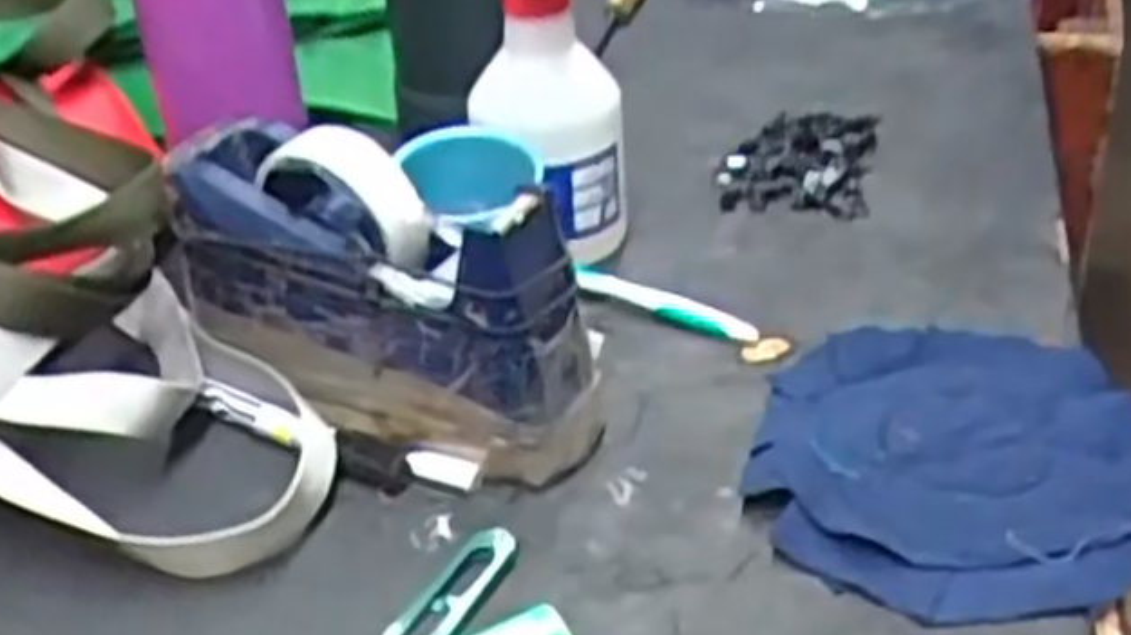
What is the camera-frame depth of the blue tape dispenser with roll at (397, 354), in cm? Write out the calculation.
Opposite edges: (182, 240), (596, 363)
True span across the view: about 19.3 cm
Span in the image = sqrt((596 - 182)^2 + (363 - 240)^2) = 432 px
Focal length: about 1360 px
Depth = focal length * true span / span in the image = 1360 * 19.3 / 432 = 60.8 cm
